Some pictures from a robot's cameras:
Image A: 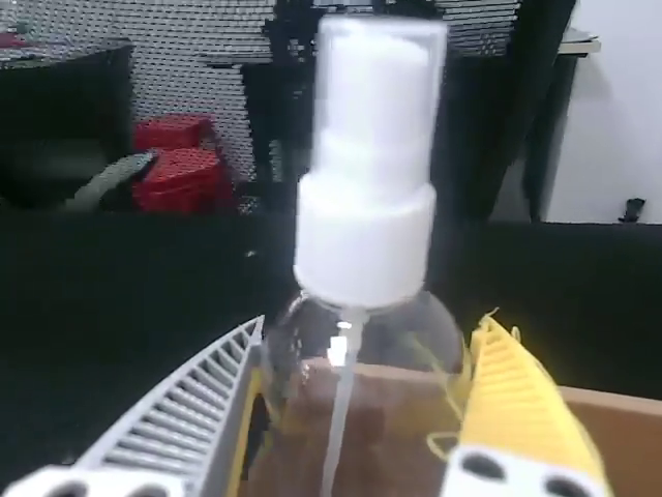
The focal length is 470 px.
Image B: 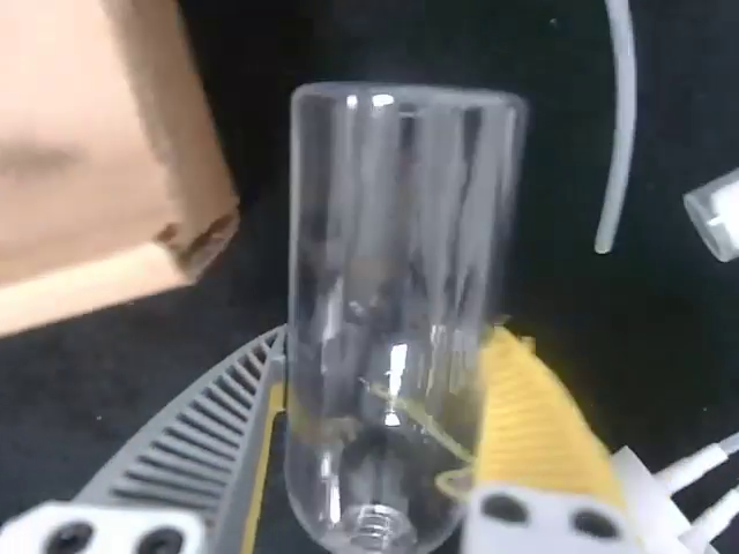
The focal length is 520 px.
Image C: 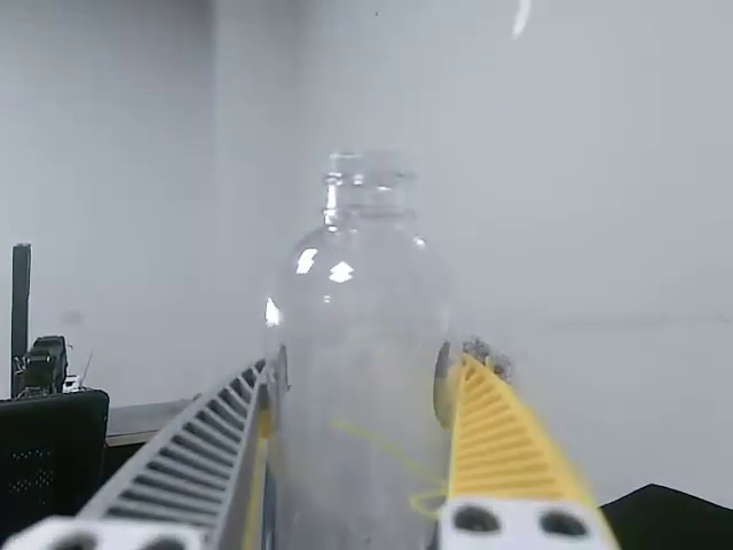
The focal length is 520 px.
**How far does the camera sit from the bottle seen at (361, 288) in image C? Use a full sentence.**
The estimated depth of the bottle seen at (361, 288) in image C from the camera is 0.13 m.

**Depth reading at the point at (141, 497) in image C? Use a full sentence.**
Measured from the camera, the point at (141, 497) in image C is 0.10 m away.

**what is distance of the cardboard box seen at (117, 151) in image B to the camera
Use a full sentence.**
The distance between the lens and the cardboard box seen at (117, 151) in image B is 0.12 m.

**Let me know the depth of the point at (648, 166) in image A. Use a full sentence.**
Measured from the camera, the point at (648, 166) in image A is 1.27 m away.

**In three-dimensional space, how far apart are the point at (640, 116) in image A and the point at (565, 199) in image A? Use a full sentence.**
From the point at (640, 116) in image A to the point at (565, 199) in image A it is 0.28 m.

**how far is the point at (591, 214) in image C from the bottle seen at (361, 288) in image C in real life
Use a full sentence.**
The distance separating the bottle seen at (361, 288) in image C and the point at (591, 214) in image C is roughly 1.06 m.

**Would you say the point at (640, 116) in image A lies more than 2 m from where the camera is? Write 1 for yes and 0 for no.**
0

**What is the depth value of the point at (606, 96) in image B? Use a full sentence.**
Judging by eye, the point at (606, 96) in image B is 0.12 m from the camera.

